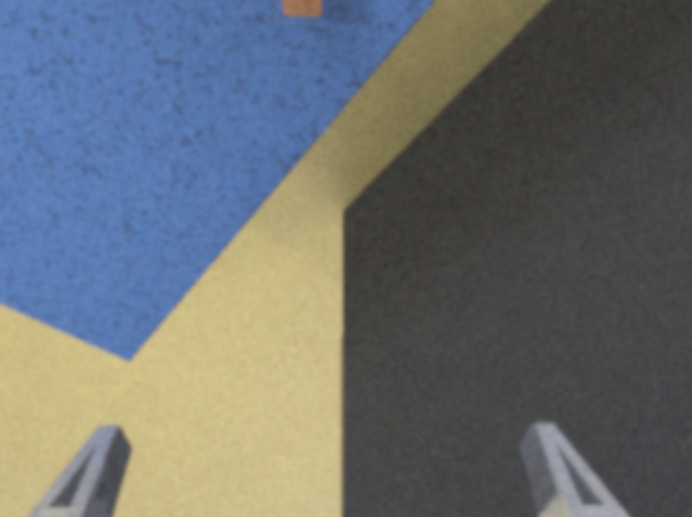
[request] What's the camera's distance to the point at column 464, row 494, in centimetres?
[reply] roughly 53.3 cm
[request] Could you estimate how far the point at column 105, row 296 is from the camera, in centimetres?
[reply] roughly 52.1 cm
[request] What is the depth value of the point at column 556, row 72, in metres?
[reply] roughly 0.845 m
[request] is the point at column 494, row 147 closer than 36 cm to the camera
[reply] no
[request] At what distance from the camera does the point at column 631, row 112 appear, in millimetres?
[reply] roughly 664 mm
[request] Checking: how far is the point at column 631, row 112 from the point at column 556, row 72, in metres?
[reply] roughly 0.212 m
